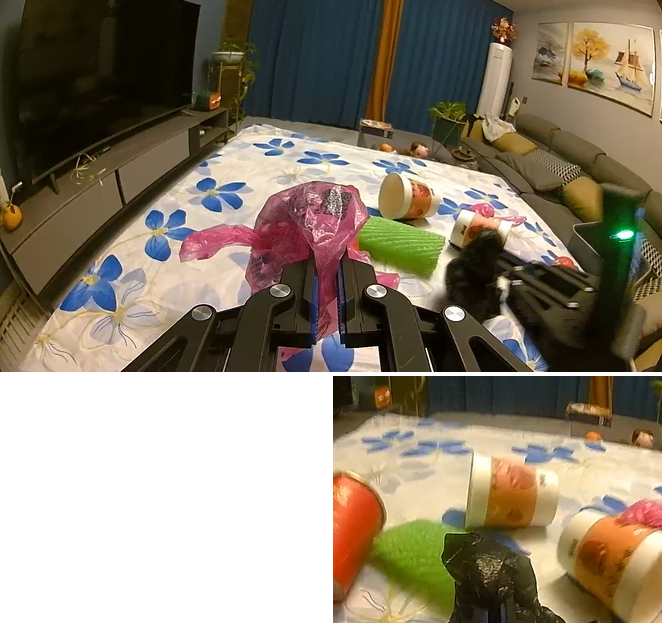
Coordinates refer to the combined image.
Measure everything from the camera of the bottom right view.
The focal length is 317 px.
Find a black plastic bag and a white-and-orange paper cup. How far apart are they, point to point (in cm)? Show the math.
Black plastic bag: at (495, 569), depth ~ 11.1 cm
White-and-orange paper cup: at (512, 497), depth ~ 27.7 cm
Difference in the image plane ~ 4.3 cm
Depth difference = 27.7 - 11.1 = 16.6 cm
Straight-line distance = sqrt(difference in the image plane**2 + depth difference**2) = sqrt(4.3**2 + 16.6**2) = 17.1 cm
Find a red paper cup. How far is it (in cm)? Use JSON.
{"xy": [336, 538], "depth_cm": 20.9}
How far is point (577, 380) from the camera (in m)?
2.919
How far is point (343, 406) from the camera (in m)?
1.765
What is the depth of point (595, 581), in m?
0.204
